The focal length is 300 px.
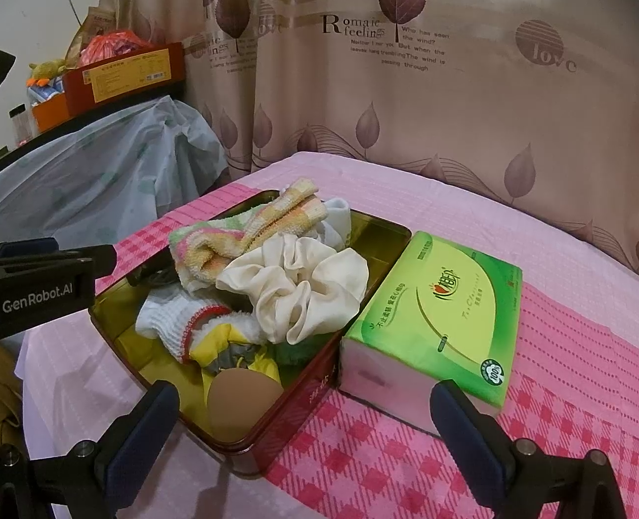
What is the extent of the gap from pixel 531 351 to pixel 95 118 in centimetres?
93.5

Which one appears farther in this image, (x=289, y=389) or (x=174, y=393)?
(x=289, y=389)

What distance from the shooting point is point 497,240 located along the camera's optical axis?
1.154 feet

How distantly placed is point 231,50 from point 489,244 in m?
0.591

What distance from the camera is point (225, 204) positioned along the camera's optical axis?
423 millimetres

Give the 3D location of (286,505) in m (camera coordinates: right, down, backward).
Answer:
(-0.017, 0.133, -0.126)

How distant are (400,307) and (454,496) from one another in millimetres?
121

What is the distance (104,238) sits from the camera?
65.6 centimetres

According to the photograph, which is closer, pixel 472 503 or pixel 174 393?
pixel 174 393

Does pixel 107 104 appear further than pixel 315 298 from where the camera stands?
Yes

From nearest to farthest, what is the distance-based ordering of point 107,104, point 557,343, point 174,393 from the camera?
point 174,393 → point 557,343 → point 107,104

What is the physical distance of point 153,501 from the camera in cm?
11.8

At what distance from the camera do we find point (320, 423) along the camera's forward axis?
0.172 meters

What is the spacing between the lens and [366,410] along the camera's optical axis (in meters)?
0.179

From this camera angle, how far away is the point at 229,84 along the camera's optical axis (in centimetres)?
54.7

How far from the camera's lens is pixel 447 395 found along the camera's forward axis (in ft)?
0.289

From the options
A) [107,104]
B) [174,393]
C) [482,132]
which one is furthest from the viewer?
[107,104]

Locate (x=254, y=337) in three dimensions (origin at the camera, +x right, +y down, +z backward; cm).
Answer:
(-3.9, 4.7, -17.7)

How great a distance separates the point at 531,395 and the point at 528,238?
0.264m

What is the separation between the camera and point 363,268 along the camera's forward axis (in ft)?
0.663

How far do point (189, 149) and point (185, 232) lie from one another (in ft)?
2.365

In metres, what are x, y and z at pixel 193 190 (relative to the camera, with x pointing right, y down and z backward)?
(-0.378, -0.219, -0.856)

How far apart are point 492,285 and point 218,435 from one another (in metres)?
0.191
